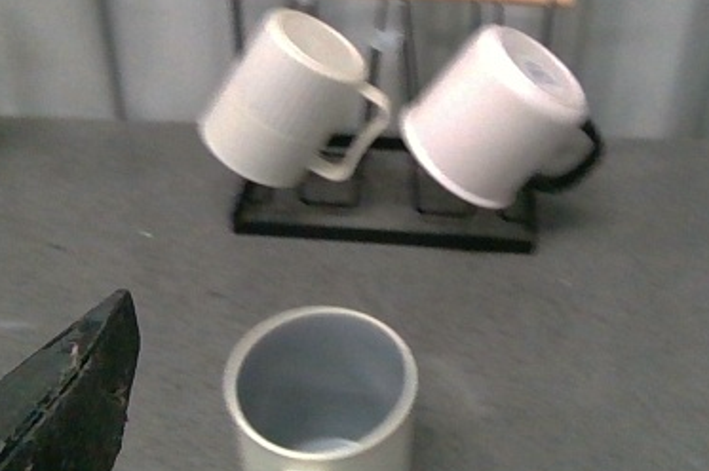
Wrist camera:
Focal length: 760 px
1. If the cup @ column 320, row 382 and the small white mug @ column 500, row 116 were packed in a box in reverse order from how the photo shows them, which side would the cup @ column 320, row 382 be on, right or left?
Right
2. Of the two upright gridlines in a rule-of-thirds overlay, which one, right or left, is more distant from the small white mug @ column 500, row 116?
Left
